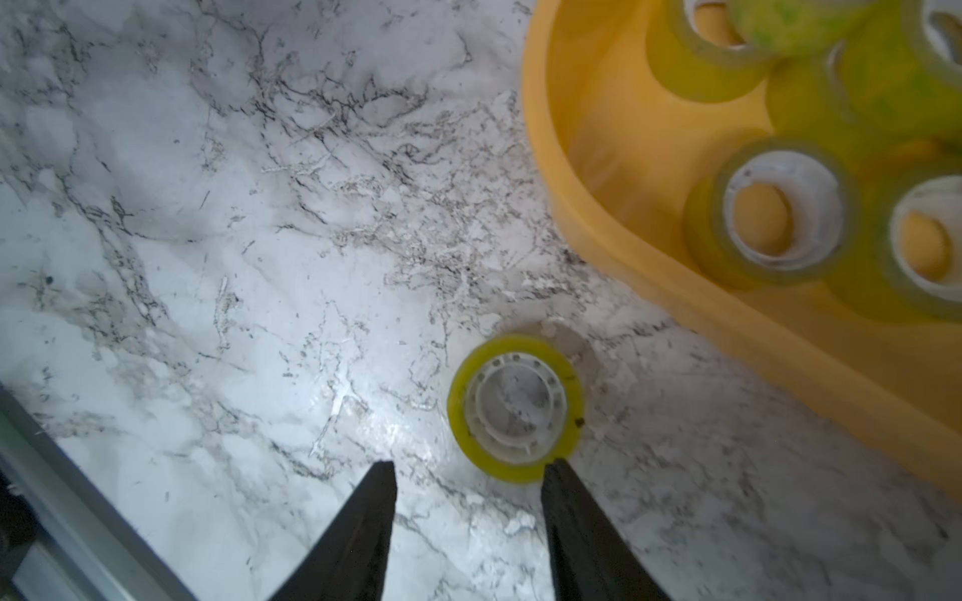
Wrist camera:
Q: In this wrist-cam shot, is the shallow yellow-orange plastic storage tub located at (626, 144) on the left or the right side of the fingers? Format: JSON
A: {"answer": "right"}
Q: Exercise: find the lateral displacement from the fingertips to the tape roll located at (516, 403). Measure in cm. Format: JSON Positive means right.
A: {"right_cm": 1.7}
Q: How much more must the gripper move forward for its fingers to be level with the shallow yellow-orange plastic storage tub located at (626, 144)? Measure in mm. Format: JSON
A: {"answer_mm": 86}
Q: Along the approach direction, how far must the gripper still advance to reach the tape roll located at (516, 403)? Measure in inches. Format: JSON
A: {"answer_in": 1.6}
